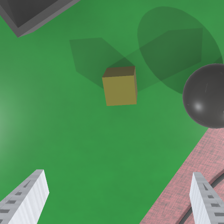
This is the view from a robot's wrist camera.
Where along the depth axis is the block near (120,86), counting from the camera?
230mm
lateral delta fingertips to the ball near (216,95)
79mm to the right
If I want the jaws centered on the block near (120,86) vertically in the wrist view, how far up or down do I go?
3mm up
What vertical jog, in the gripper frame, puts the fingertips in line with the ball near (216,95)?
6mm up
